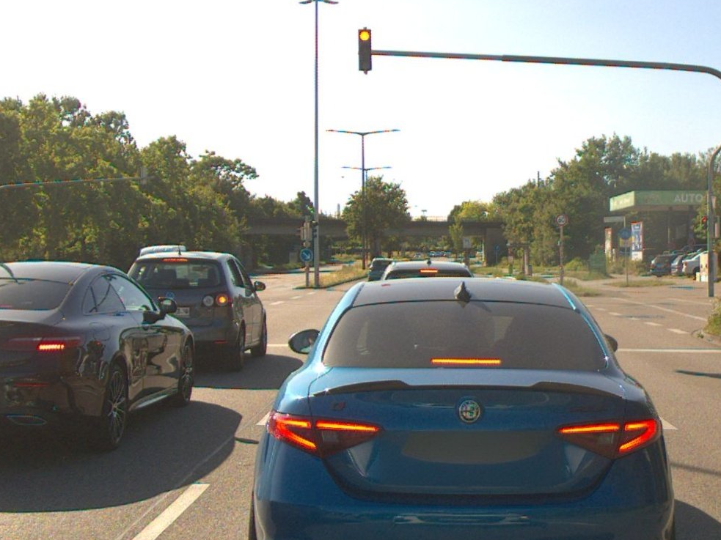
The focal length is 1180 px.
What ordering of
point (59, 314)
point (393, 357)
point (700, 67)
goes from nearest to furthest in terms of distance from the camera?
point (393, 357), point (59, 314), point (700, 67)

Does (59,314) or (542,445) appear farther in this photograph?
(59,314)

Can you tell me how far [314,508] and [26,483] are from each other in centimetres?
443

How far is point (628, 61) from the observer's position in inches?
960

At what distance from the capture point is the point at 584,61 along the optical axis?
24.4 m

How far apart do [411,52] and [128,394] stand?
15980mm

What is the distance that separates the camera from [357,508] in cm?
438

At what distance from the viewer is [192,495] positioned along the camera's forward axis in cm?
779

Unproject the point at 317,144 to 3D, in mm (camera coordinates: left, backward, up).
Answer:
(2210, -61661, 6168)

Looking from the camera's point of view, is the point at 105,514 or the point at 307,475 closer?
the point at 307,475

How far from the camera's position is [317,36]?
61861 millimetres

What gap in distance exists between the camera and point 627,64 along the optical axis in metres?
24.4

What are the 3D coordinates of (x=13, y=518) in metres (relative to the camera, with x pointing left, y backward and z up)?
(2.02, -7.16, -1.39)

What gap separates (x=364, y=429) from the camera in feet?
15.3

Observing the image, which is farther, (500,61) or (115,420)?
(500,61)

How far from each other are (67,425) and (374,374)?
4.67 m

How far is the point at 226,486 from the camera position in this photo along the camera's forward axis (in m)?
8.06

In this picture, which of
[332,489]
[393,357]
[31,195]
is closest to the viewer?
[332,489]

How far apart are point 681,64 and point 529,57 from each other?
3.20 m

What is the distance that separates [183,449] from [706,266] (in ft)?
177

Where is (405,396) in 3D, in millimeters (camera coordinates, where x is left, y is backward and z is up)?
(-177, -4561, -464)

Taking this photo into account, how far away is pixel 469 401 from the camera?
4503 mm

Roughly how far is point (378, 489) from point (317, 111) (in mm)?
57974
